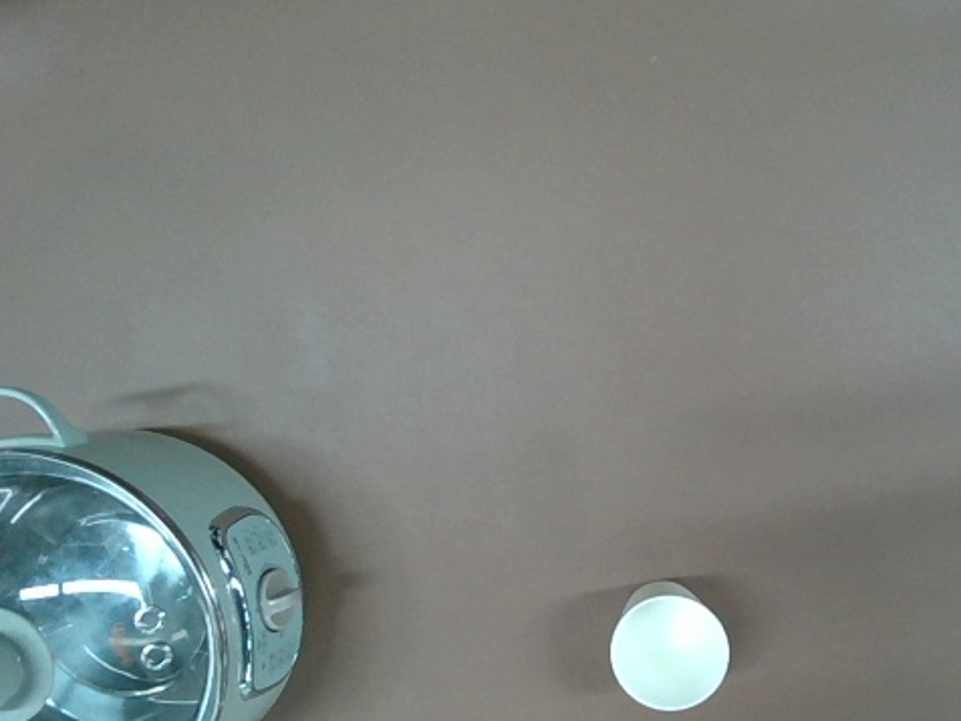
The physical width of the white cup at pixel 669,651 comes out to 7.7 centimetres.
